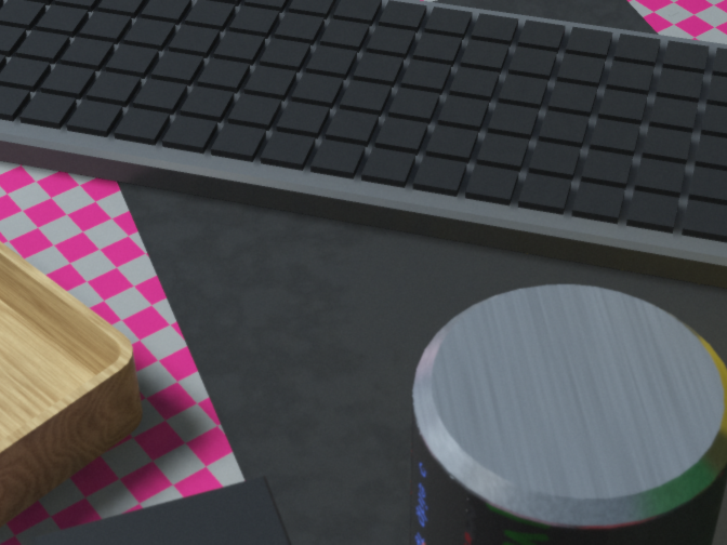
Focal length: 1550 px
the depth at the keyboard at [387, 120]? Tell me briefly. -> Around 57.8 cm.
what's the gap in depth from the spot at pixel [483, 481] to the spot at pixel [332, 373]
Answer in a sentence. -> The gap is 17.2 cm.
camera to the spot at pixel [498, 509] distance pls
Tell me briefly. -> 33.4 cm from the camera.
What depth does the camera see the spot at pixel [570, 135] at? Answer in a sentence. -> I'd say 57.1 cm.
